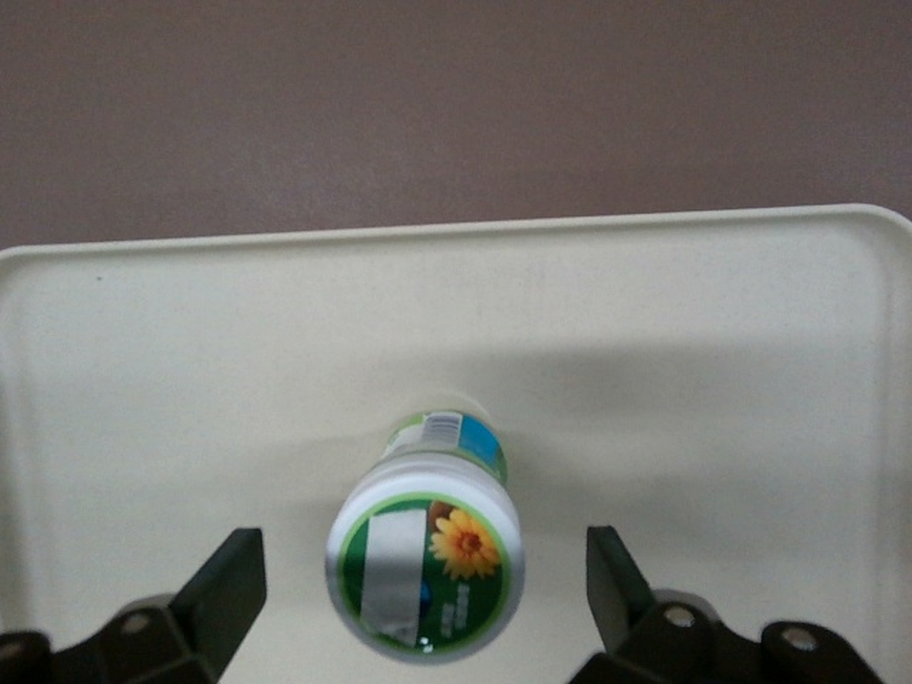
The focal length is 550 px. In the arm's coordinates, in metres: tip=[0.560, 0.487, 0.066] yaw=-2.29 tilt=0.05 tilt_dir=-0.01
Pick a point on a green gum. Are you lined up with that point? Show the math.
Green gum: pixel (425, 566)
Where the gripper would land: (428, 531)
Error right in the image ≈ 0.000 m
Error up in the image ≈ -0.005 m
Image right, in the arm's axes = (cos(yaw), sin(yaw)) = (cos(-2.29), sin(-2.29)) = (-0.659, -0.752)
Image up, in the arm's axes = (-sin(yaw), cos(yaw)) = (0.752, -0.659)
Move = error right * image right + error up * image up = 0.000 * (-0.659, -0.752) + (-0.005) * (0.752, -0.659) = (-0.004, 0.003) m
Goal = tip + move = (0.560, 0.487) + (-0.004, 0.003) = (0.556, 0.490) m
Distance to move = sqrt((-0.004)^2 + 0.003^2) = 0.005 m
Lined up (within 0.02 m)? 0.005 < 0.02, so yes
